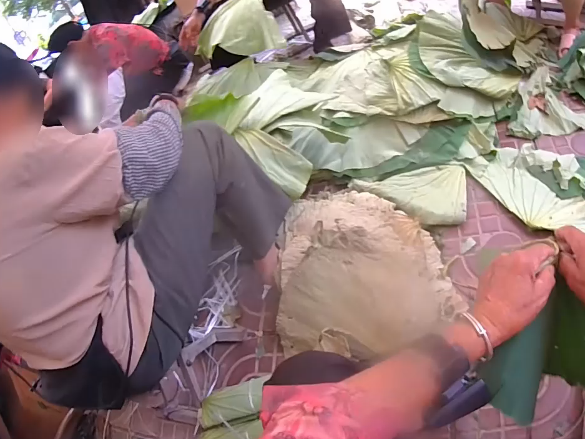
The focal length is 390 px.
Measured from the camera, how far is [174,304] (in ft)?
2.118

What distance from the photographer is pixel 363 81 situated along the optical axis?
109.7 centimetres

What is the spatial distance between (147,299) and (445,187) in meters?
0.717

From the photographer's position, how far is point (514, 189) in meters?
0.820

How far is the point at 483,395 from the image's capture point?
0.310 meters

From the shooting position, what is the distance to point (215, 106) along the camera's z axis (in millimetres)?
906

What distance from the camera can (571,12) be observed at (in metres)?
0.890

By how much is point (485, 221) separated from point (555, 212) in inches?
6.84

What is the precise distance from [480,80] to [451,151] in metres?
0.234

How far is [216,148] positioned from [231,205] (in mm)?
127

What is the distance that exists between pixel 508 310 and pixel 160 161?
57.2 centimetres

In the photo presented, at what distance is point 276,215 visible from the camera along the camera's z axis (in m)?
0.862

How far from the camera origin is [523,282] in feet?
1.005

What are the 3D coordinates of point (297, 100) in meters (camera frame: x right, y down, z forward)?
(0.002, -0.310, 0.974)

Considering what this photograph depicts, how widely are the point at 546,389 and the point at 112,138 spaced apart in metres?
0.891

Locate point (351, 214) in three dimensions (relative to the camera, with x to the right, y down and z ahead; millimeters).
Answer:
(136, -11, 878)

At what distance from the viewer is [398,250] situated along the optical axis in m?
0.794

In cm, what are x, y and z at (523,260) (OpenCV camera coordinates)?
(21.5, 3.7, 31.3)
